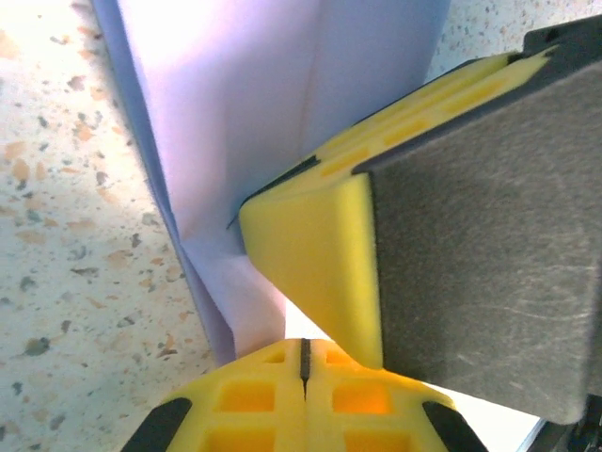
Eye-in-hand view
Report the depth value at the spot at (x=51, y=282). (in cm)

I'd estimate 6.7 centimetres.

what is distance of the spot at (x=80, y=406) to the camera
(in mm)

Estimated at 73 millimetres.

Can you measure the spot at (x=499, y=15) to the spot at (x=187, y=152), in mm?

Just about 137 millimetres.

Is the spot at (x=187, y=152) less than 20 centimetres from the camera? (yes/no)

Yes

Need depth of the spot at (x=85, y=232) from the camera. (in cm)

Roughly 6.9 centimetres from the viewpoint.

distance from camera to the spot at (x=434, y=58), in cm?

The camera is 12.1 centimetres from the spot at (x=434, y=58).

